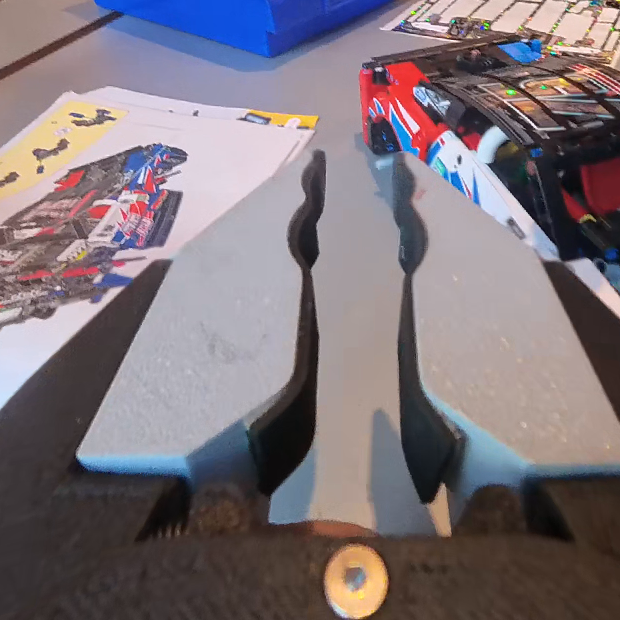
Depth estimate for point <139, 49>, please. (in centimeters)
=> 46.1 centimeters
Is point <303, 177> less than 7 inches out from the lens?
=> yes
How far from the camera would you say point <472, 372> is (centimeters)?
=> 7.6 centimeters
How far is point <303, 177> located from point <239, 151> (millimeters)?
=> 229 millimeters
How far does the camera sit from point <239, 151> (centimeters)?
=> 33.0 centimeters
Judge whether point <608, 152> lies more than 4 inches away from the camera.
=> yes
